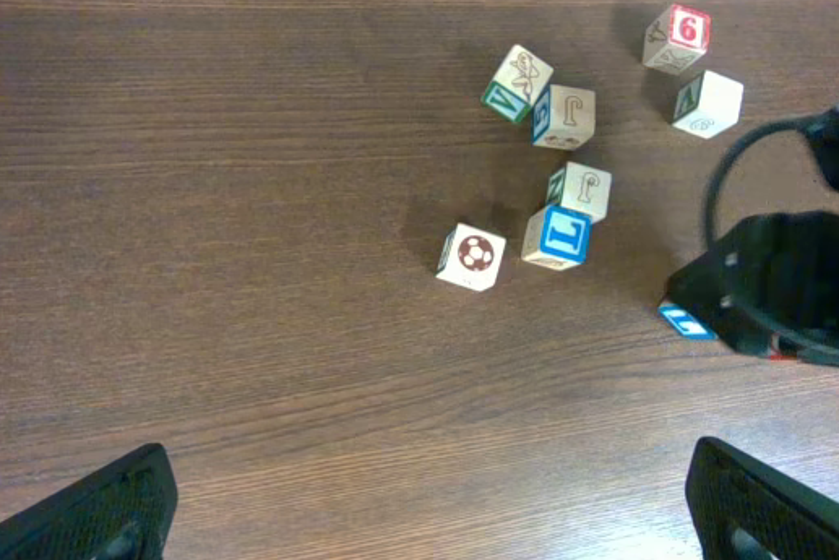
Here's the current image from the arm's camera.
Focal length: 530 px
Tell me the along-axis distance from the gripper's tips to the blue-faced cube at <557, 234>. Answer in cm.
=> Approximately 22.8 centimetres.
is the blue-faced cube at <557, 234> left of the jaws
=> No.
